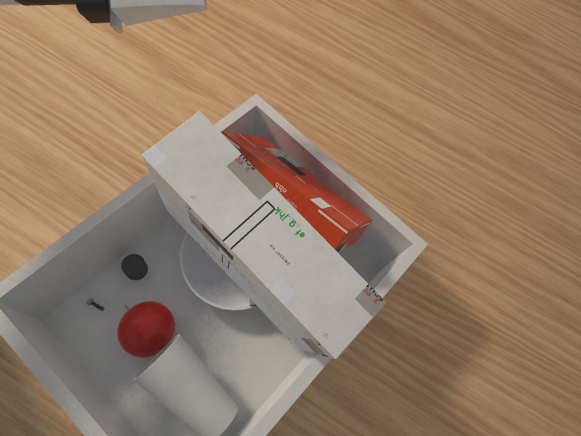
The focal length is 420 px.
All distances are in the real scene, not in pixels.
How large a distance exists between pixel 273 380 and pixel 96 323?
0.782 feet

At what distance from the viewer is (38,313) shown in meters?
0.51

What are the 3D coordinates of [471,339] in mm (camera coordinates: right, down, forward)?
(261, 175, 602)

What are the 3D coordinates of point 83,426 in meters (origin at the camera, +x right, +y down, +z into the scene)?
(-0.193, 0.195, 0.392)

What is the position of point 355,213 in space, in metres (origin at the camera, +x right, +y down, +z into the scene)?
(0.080, -0.006, 0.513)

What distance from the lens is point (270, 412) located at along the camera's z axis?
41.9 centimetres

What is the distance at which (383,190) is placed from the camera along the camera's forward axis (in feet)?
2.23

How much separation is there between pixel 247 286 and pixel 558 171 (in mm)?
623

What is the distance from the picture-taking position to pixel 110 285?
1.829 ft

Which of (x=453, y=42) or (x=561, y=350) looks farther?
(x=453, y=42)

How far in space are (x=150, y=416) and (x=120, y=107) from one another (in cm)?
45.8

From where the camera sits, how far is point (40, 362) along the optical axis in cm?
40.7

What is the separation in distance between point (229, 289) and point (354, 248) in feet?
0.64

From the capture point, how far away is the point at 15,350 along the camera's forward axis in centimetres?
40.8

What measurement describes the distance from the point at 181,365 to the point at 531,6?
3.293ft

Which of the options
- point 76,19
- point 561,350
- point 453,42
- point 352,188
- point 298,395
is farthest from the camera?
point 453,42

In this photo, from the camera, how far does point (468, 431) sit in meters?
0.55

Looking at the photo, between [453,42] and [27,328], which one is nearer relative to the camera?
[27,328]

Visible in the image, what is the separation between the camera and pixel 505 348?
1.983 feet

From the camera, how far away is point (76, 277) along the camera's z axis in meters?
0.52

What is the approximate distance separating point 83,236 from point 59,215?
0.517ft

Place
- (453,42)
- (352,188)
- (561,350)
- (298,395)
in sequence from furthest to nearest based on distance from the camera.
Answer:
(453,42) → (561,350) → (352,188) → (298,395)

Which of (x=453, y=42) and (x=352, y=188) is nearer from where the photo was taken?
(x=352, y=188)
